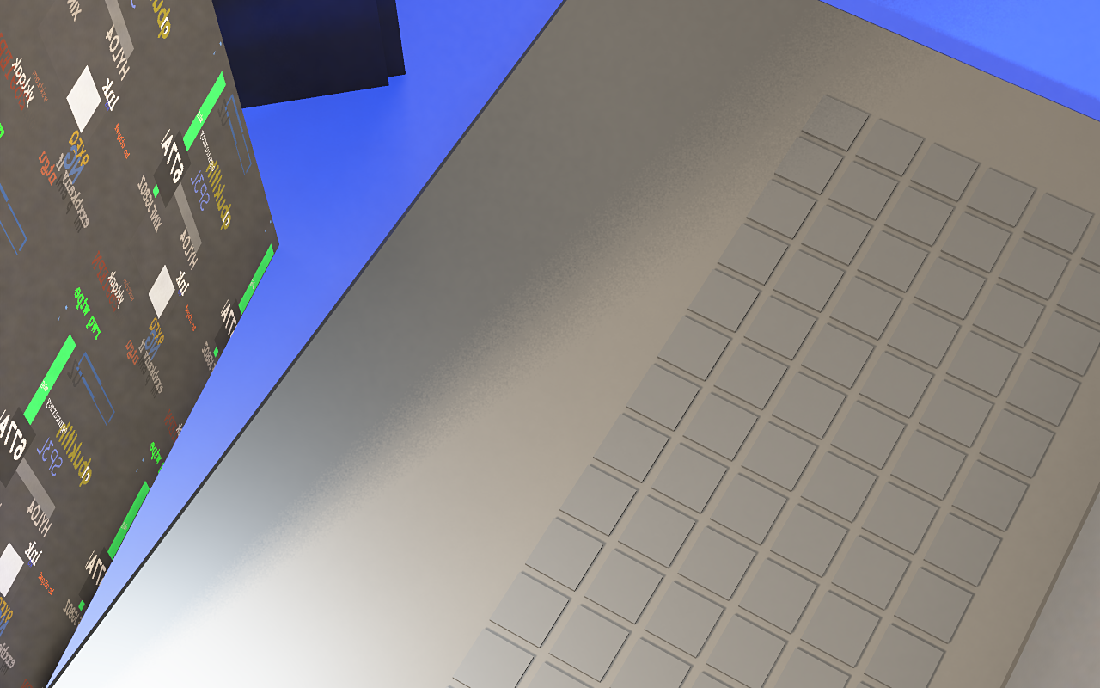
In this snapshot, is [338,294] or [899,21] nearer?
[338,294]

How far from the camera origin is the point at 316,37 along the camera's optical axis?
56.1 cm

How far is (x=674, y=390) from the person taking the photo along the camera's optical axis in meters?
0.517

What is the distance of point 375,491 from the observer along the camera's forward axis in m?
0.504

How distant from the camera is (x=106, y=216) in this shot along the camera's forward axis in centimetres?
43.6

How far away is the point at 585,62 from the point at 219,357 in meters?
0.153

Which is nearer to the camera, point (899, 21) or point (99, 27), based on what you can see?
point (99, 27)

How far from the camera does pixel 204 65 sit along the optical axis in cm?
46.4

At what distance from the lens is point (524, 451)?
0.509 meters

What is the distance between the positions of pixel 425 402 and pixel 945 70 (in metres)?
0.204

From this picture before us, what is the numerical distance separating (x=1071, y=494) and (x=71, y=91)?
11.52 inches

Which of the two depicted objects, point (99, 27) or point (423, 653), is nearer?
point (99, 27)

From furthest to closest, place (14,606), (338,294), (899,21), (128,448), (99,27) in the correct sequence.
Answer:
(899,21) > (338,294) > (128,448) > (14,606) > (99,27)

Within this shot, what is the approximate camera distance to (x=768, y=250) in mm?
540

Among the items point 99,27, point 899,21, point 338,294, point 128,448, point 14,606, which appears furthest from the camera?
point 899,21

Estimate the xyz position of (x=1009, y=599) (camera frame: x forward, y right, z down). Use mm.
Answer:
(485, 126, 70)

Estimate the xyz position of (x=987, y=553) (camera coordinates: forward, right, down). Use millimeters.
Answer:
(491, 122, 58)

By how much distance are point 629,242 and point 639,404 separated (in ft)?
0.185

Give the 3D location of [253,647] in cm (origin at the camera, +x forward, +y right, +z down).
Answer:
(48.2, -8.1, 8.3)

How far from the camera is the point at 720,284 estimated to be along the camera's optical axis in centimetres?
53.4

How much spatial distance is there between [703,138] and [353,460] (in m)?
0.154

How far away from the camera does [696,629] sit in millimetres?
481

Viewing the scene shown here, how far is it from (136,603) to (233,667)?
0.112 ft
